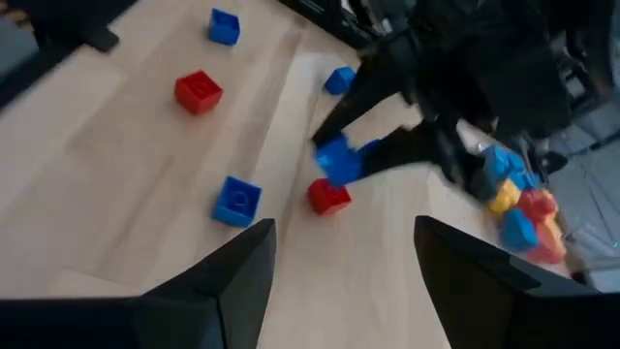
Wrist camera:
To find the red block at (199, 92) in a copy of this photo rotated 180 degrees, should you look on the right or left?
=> right
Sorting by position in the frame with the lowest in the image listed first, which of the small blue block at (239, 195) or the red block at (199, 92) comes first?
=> the small blue block
